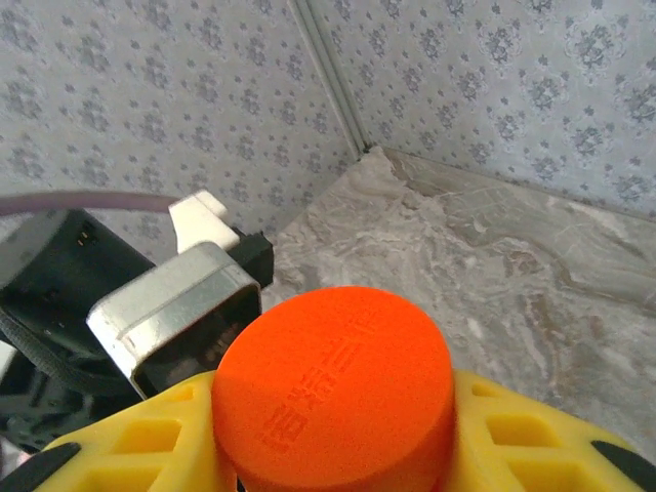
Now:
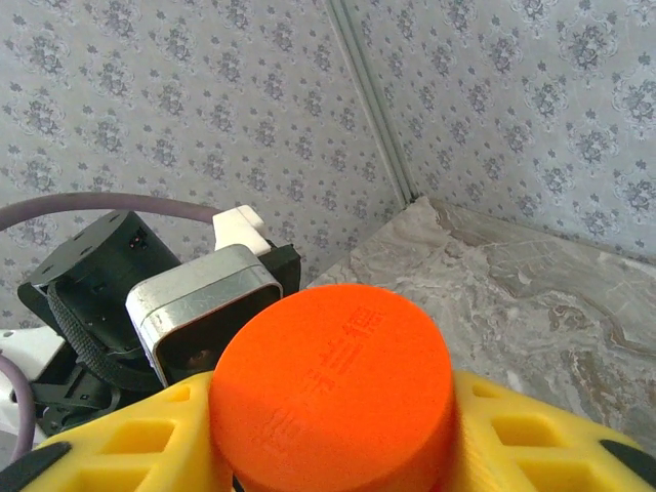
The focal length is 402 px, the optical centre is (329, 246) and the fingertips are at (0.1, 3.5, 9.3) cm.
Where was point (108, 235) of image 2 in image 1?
[50, 235]
